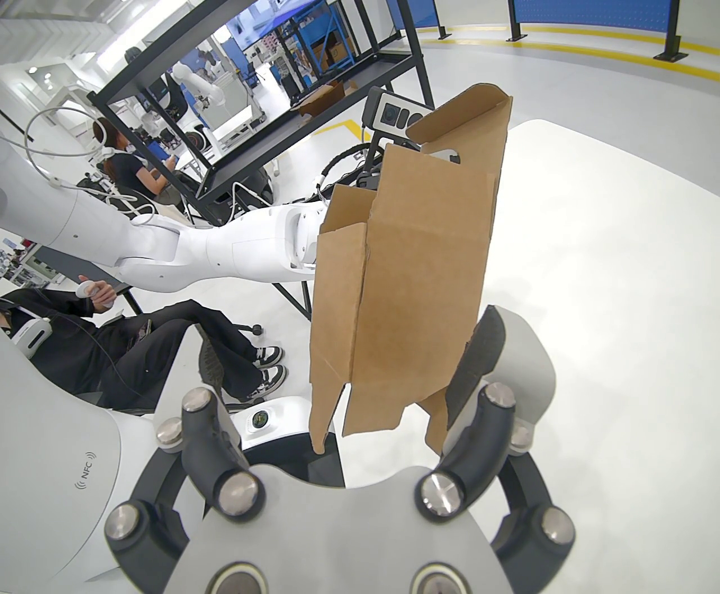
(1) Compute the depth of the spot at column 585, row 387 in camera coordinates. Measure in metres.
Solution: About 0.270 m
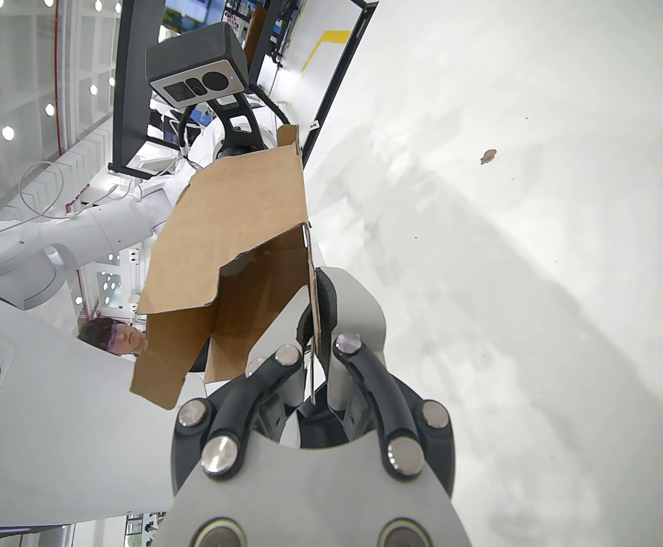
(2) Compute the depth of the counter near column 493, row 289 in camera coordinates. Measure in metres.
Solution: About 0.191 m
